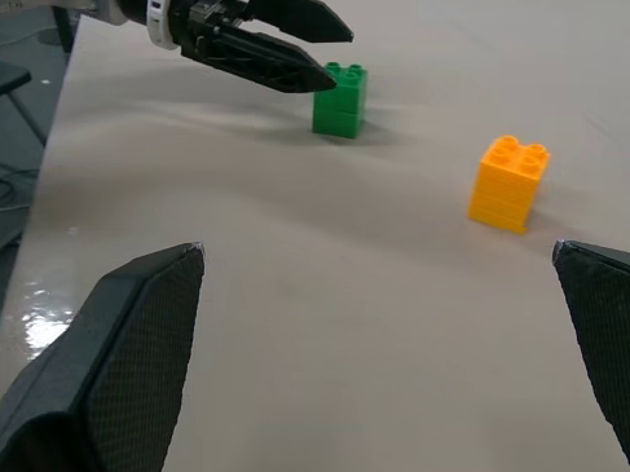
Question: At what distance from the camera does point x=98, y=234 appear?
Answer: Point x=98, y=234 is at a depth of 25.9 centimeters.

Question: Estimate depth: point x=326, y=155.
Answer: Point x=326, y=155 appears at a camera distance of 31.8 centimeters.

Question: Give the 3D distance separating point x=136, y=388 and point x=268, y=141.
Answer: The actual distance between point x=136, y=388 and point x=268, y=141 is close to 27.2 centimeters.

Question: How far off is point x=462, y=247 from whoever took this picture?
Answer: The distance between the lens and point x=462, y=247 is 25.4 centimeters.

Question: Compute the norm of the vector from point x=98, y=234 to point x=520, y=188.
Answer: The Euclidean distance from point x=98, y=234 to point x=520, y=188 measures 21.2 centimeters.

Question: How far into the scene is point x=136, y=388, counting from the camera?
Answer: Point x=136, y=388 appears at a camera distance of 6.9 centimeters.

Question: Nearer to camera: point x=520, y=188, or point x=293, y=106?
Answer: For point x=520, y=188 versus point x=293, y=106, closer to the camera is point x=520, y=188.

